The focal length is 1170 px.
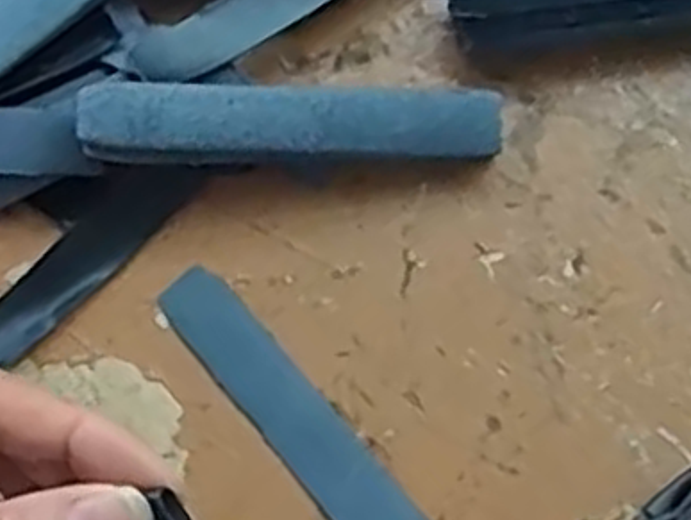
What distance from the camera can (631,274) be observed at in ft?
1.090

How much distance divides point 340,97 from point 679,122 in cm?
10.2

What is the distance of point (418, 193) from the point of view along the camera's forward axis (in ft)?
1.115

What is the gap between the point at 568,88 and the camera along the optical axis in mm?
350

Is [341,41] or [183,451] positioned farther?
[341,41]

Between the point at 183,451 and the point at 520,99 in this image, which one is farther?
the point at 520,99

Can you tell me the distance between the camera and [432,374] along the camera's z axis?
0.323 meters

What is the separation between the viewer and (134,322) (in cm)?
32.7

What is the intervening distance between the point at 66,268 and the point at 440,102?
0.377ft

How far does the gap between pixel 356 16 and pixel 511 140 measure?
6.1 centimetres

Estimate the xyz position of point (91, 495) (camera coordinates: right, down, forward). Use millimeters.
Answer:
(-54, 50, 247)

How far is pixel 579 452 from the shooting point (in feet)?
1.035

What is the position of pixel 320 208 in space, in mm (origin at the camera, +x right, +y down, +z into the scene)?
(-7, -15, 337)

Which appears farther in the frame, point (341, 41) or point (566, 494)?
point (341, 41)

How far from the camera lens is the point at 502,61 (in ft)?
1.147

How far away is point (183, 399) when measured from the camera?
0.320 m

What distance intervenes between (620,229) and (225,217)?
113mm

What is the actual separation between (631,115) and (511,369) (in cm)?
8.6

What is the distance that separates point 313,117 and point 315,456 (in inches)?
3.64

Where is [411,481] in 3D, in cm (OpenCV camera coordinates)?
(1.7, 5.9, 31.4)

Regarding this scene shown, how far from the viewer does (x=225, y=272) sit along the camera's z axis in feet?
1.086
